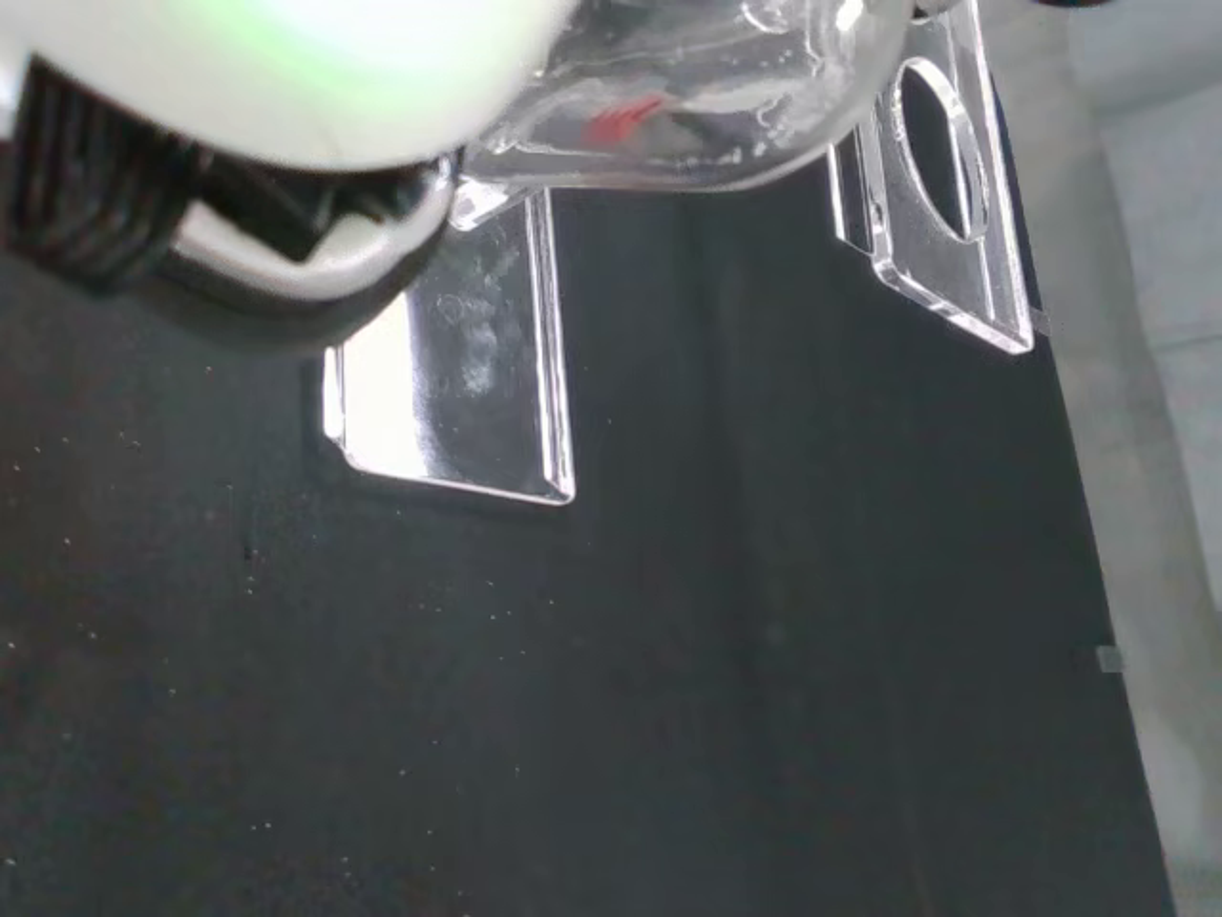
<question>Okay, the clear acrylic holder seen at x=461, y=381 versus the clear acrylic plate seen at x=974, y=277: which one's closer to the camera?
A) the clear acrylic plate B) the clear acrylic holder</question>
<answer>A</answer>
